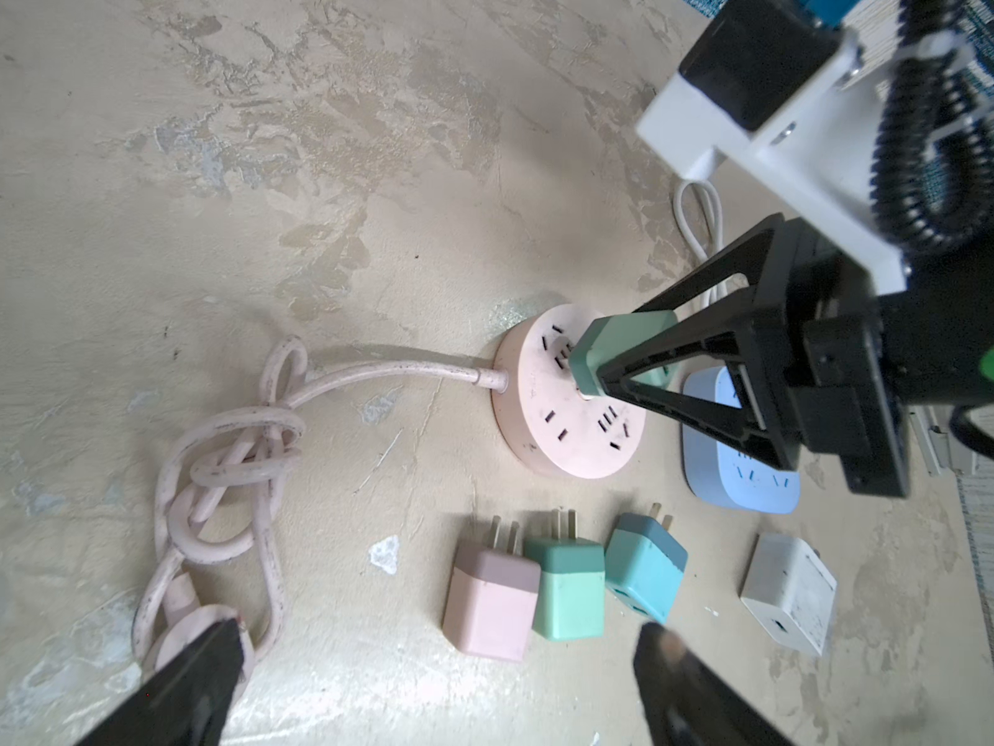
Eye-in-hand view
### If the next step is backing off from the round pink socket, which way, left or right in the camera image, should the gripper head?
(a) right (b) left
b

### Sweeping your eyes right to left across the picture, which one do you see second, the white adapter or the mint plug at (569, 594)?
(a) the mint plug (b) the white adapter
a

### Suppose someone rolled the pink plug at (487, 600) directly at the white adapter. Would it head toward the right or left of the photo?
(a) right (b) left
a

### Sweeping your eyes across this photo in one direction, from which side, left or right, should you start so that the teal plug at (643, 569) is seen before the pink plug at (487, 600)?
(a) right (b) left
a

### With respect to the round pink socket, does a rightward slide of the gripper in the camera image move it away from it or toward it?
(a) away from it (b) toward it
b

